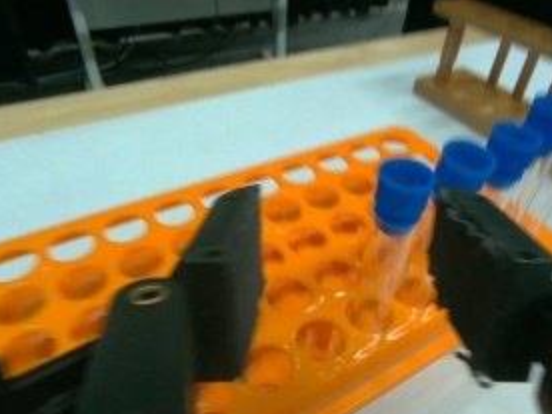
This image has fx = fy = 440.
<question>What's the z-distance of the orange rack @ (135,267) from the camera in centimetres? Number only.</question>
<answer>18.6</answer>
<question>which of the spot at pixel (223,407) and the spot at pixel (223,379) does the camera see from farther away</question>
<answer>spot at pixel (223,407)</answer>
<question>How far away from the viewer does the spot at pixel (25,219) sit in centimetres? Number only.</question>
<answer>27.3</answer>
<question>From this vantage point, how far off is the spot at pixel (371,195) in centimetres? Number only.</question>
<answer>21.9</answer>
